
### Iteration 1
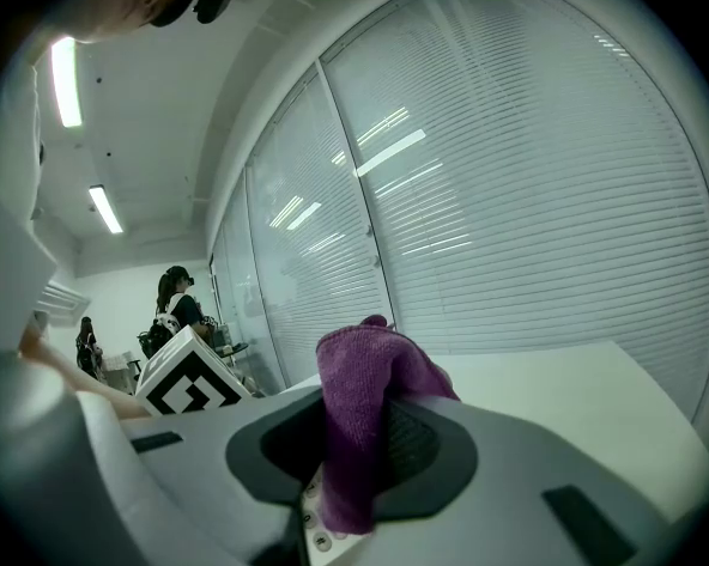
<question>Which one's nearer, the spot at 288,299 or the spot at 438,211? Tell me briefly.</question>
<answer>That would be the spot at 438,211.</answer>
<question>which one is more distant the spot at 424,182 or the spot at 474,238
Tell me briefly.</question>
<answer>Probably the spot at 424,182.</answer>
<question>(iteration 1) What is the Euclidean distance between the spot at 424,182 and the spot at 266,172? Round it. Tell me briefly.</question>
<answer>I get 46 in.</answer>

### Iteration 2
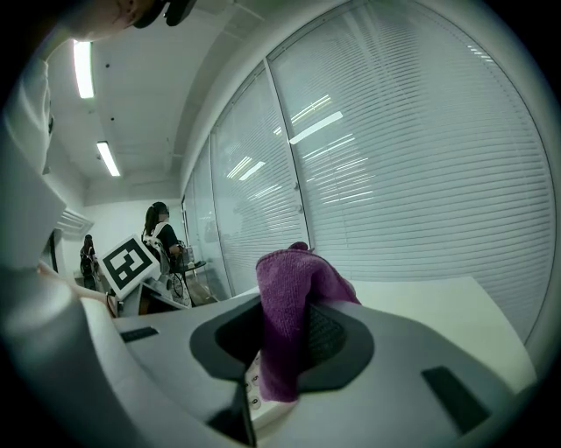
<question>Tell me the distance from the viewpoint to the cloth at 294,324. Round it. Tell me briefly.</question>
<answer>3 in, roughly.</answer>
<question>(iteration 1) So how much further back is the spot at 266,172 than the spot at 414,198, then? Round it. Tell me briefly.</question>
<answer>That's about 24 in.</answer>
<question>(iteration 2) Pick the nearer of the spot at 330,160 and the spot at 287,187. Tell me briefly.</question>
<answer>It's the spot at 330,160.</answer>
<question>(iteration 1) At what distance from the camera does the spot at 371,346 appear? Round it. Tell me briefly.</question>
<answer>Its depth is about 3 in.</answer>
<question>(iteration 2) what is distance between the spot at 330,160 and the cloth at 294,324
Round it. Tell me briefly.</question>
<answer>Somewhere around 22 in.</answer>
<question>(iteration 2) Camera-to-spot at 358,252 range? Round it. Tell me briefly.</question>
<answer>About 18 in.</answer>
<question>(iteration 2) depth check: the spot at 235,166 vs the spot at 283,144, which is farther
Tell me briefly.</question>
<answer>The more distant is the spot at 235,166.</answer>
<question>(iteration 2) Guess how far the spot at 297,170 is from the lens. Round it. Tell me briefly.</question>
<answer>I'd estimate 24 in.</answer>
